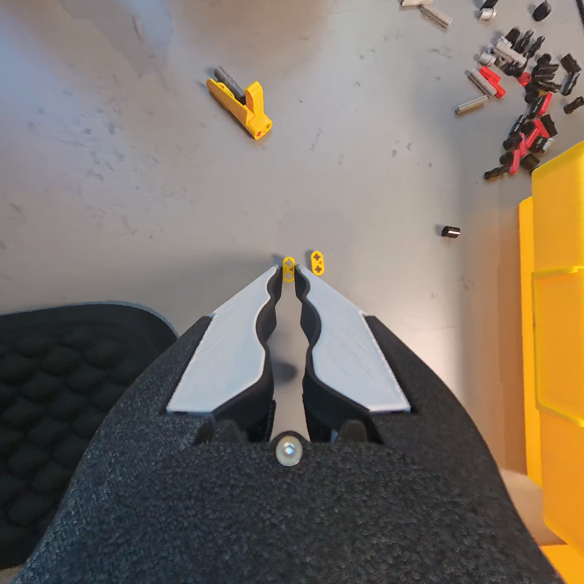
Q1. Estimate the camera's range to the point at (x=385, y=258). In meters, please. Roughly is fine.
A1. 0.17

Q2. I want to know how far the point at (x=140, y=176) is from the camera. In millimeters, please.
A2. 156

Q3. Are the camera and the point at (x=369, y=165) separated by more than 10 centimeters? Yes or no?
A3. Yes

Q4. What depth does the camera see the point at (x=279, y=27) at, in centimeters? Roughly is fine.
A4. 17

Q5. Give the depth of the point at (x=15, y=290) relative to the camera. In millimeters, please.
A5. 146

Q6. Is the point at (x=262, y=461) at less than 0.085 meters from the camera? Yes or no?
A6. Yes

